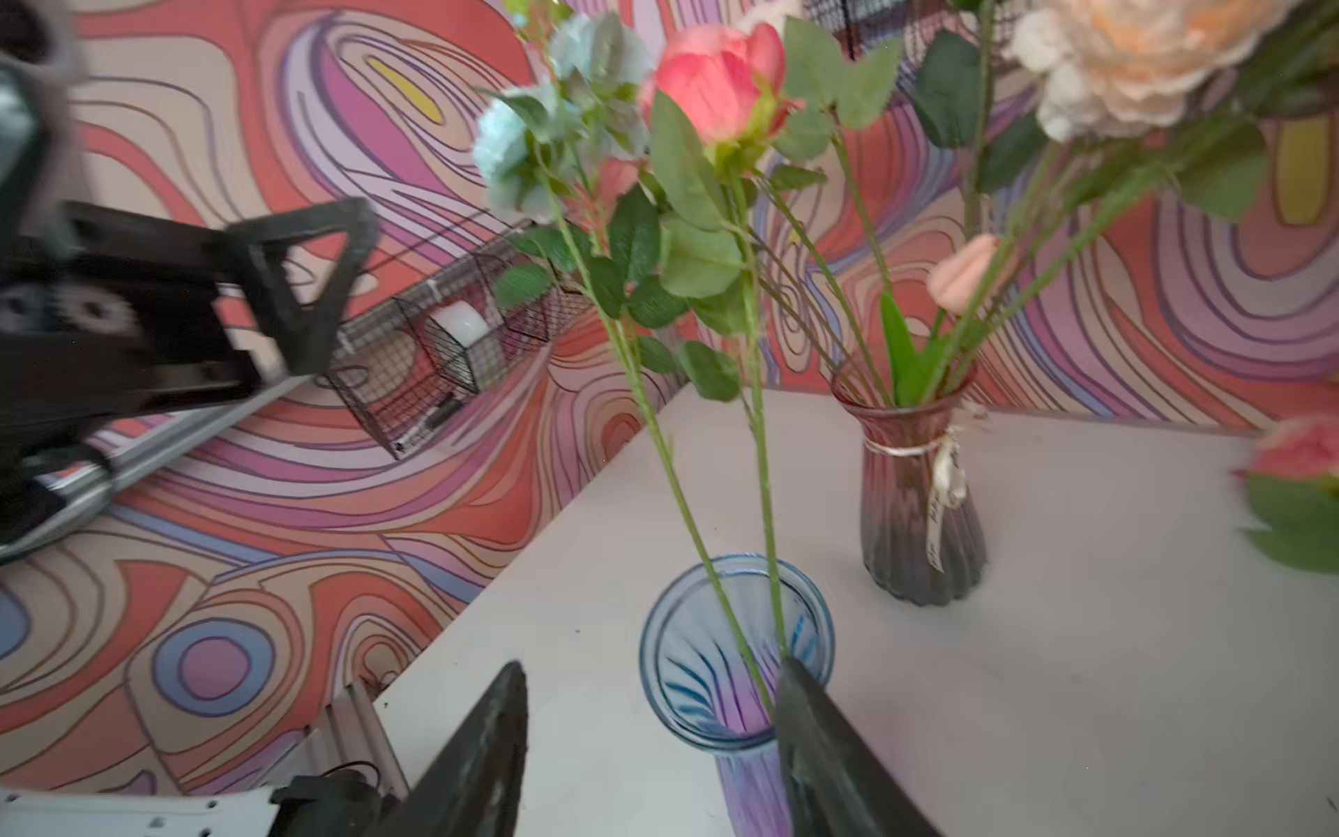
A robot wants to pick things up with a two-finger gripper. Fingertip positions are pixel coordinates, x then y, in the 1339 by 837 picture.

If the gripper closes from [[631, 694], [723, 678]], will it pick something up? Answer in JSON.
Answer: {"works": true}

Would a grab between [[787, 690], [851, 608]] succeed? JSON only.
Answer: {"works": true}

